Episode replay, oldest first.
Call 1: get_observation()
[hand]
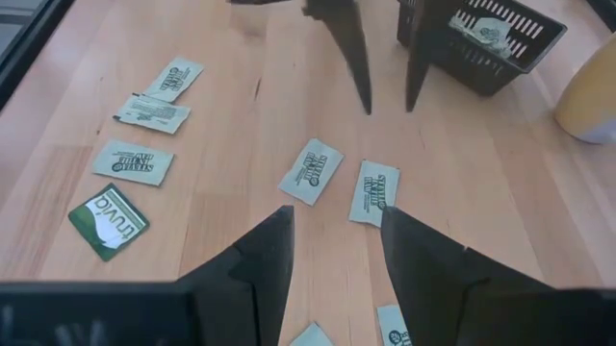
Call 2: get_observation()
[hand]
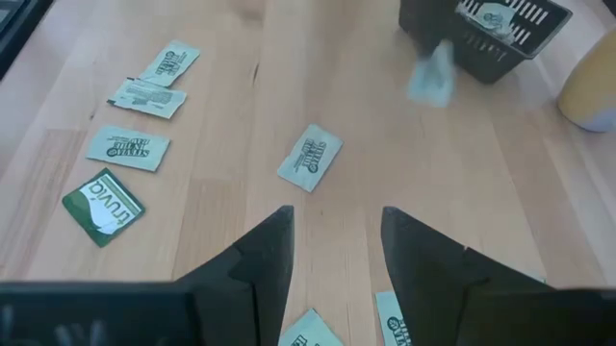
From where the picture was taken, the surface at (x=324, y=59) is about 13.3 inches away.
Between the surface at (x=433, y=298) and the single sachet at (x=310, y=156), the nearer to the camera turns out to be the surface at (x=433, y=298).
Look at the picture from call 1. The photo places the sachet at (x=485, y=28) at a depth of 14.2 inches.
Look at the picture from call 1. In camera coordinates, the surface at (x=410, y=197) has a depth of 10.8 inches.
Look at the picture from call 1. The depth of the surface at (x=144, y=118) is 11.5 inches.
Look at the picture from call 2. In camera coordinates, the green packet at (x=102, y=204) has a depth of 9.2 inches.
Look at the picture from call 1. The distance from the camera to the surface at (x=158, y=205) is 9.9 inches.
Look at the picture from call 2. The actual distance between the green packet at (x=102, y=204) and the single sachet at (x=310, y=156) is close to 6.6 inches.
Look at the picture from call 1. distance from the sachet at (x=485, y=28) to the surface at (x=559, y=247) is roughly 9.9 inches
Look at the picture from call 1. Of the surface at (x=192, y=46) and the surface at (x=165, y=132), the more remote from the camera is the surface at (x=192, y=46).
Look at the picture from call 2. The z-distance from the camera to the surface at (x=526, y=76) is 13.9 inches.
